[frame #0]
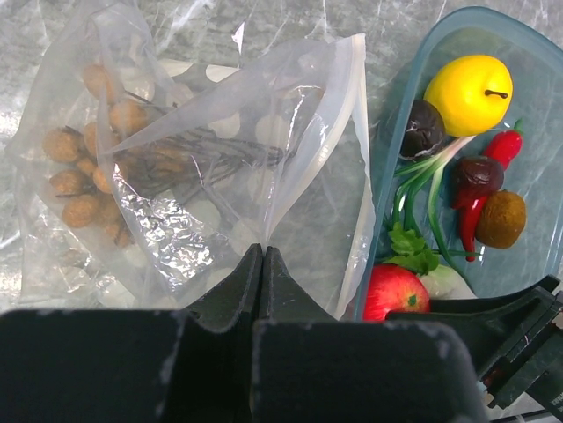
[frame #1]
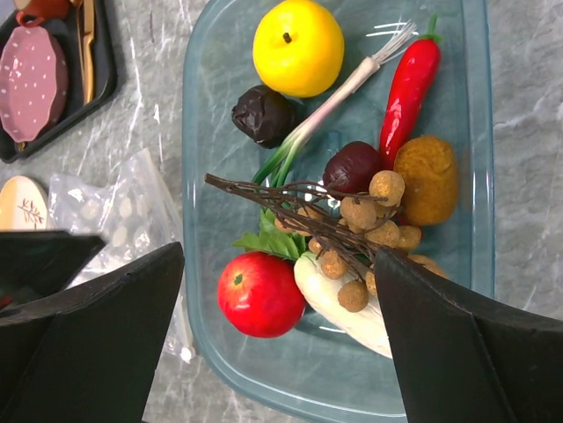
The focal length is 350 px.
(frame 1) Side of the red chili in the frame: right.
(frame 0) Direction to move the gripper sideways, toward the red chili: right.
